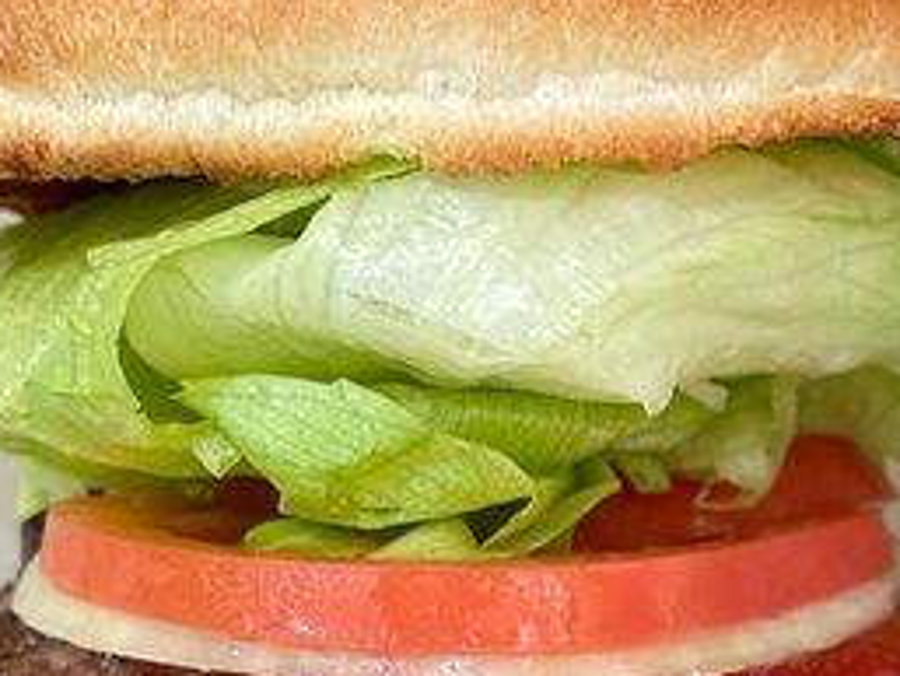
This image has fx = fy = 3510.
Query: Any idea how far the toasted top bun @ (x=435, y=19) is from the hamburger @ (x=460, y=439) (centimeters)? Roughly is fine.
Result: 4 centimeters.
Query: Need depth of the tomato slice @ (x=446, y=597) from the camera. In centimeters, please. Roughly is fine.
Result: 33 centimeters.
Query: how long the tomato slice @ (x=446, y=597) is (centimeters)? Roughly is fine.
Result: 8 centimeters.
